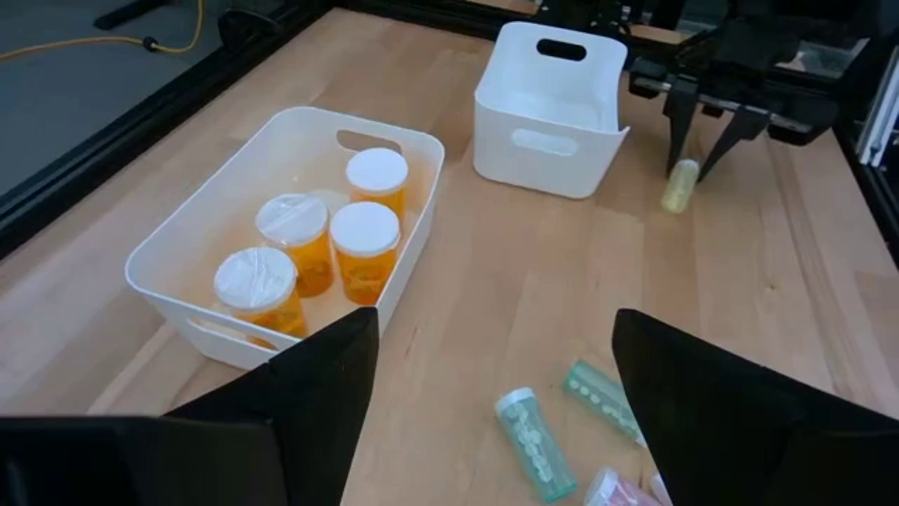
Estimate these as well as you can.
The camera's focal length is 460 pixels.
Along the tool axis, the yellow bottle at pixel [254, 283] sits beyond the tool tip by 0.15m.
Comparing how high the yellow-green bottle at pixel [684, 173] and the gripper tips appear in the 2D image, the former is higher.
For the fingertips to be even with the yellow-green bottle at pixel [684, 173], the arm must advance 0.36m.
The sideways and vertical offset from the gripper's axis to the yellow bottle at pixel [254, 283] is 0.13m left and 0.05m down.
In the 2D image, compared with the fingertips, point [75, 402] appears lower.
